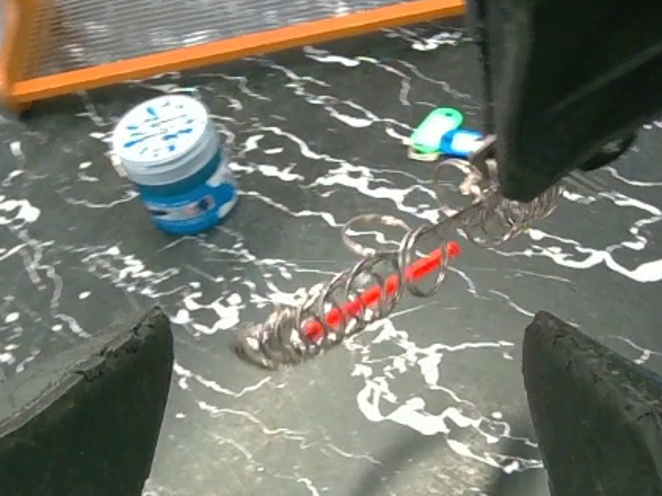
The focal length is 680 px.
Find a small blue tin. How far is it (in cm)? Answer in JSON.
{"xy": [167, 143], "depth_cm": 41.7}
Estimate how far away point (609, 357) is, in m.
0.11
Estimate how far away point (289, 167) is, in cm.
48.8
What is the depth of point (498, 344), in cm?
38.1
